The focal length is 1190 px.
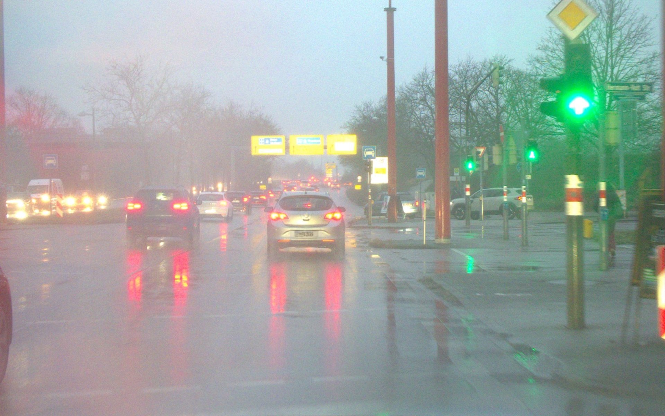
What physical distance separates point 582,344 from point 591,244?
2.61 ft

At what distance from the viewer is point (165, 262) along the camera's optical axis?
105 ft

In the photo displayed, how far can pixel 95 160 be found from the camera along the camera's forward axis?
51626 mm

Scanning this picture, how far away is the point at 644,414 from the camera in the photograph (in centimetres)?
934

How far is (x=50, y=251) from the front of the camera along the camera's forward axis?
4504 centimetres

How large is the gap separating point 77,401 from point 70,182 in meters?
43.9

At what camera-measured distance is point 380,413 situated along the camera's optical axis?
8.24 meters

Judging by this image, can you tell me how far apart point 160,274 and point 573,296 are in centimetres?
2329

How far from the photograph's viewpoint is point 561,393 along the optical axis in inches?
375

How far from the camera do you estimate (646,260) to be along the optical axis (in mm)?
11562

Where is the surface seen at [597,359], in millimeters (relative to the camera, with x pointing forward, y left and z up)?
(9515, -2145, -1237)

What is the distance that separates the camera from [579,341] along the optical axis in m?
9.55

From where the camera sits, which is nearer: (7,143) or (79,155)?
(7,143)

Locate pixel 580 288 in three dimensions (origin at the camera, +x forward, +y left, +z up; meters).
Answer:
(9.58, -2.02, -0.68)

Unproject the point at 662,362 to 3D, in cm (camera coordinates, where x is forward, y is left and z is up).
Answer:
(938, -262, -125)

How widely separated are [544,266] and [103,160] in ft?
143

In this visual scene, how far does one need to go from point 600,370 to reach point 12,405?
452 cm

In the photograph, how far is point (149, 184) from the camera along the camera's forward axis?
31859 millimetres

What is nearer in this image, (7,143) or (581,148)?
(581,148)

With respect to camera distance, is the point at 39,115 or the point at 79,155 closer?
the point at 39,115

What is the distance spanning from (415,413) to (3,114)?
38933mm

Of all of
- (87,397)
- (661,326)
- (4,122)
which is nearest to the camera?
(87,397)

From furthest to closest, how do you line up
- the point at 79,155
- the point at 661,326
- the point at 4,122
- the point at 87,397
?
1. the point at 79,155
2. the point at 4,122
3. the point at 661,326
4. the point at 87,397
